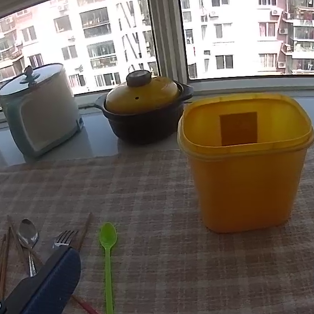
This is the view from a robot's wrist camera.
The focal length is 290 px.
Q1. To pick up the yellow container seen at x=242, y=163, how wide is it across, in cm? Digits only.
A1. 12

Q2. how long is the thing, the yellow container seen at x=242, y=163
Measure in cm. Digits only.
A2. 17

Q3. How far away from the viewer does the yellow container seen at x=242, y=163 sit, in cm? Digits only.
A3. 28

